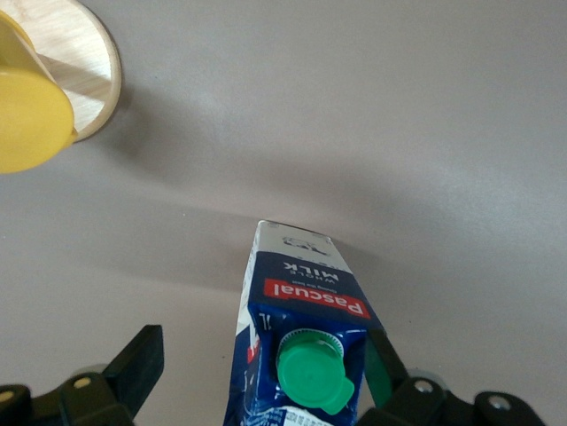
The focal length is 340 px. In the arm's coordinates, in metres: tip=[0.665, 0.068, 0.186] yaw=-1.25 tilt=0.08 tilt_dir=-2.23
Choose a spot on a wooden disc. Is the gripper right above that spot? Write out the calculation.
Wooden disc: at (75, 48)
Going straight down, the gripper lands at: (264, 346)
Offset right in the picture ≈ -0.165 m
Offset up in the picture ≈ 0.192 m
Picture right, in the arm's axes = (cos(yaw), sin(yaw)) = (cos(-1.25), sin(-1.25)) = (0.315, -0.949)
Picture up, in the arm's axes = (-sin(yaw), cos(yaw)) = (0.949, 0.315)
Move = offset right · picture right + offset up · picture up = -0.165 · (0.315, -0.949) + 0.192 · (0.949, 0.315) = (0.130, 0.217) m
Target = tip + move = (0.665, 0.068) + (0.130, 0.217) = (0.795, 0.285) m
Length of the move = √(0.130² + 0.217²) = 0.253 m
Lined up (within 0.02 m)? 0.253 ≥ 0.02, so no
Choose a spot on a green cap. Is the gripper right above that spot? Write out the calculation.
Green cap: at (312, 377)
Going straight down, the gripper lands at: (264, 346)
Offset right in the picture ≈ 0.021 m
Offset up in the picture ≈ -0.009 m
Picture right, in the arm's axes = (cos(yaw), sin(yaw)) = (cos(-1.25), sin(-1.25)) = (0.315, -0.949)
Picture up, in the arm's axes = (-sin(yaw), cos(yaw)) = (0.949, 0.315)
Move = offset right · picture right + offset up · picture up = 0.021 · (0.315, -0.949) + (-0.009) · (0.949, 0.315) = (-0.002, -0.023) m
Target = tip + move = (0.665, 0.068) + (-0.002, -0.023) = (0.663, 0.045) m
Length of the move = √((-0.002)² + (-0.023)²) = 0.023 m
Lined up (within 0.02 m)? 0.023 ≥ 0.02, so no
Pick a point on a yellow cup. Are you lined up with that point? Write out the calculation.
Yellow cup: at (36, 110)
Going straight down, the gripper lands at: (264, 346)
Offset right in the picture ≈ -0.121 m
Offset up in the picture ≈ 0.118 m
Picture right, in the arm's axes = (cos(yaw), sin(yaw)) = (cos(-1.25), sin(-1.25)) = (0.315, -0.949)
Picture up, in the arm's axes = (-sin(yaw), cos(yaw)) = (0.949, 0.315)
Move = offset right · picture right + offset up · picture up = -0.121 · (0.315, -0.949) + 0.118 · (0.949, 0.315) = (0.074, 0.152) m
Target = tip + move = (0.665, 0.068) + (0.074, 0.152) = (0.739, 0.220) m
Length of the move = √(0.074² + 0.152²) = 0.169 m
Lined up (within 0.02 m)? 0.169 ≥ 0.02, so no
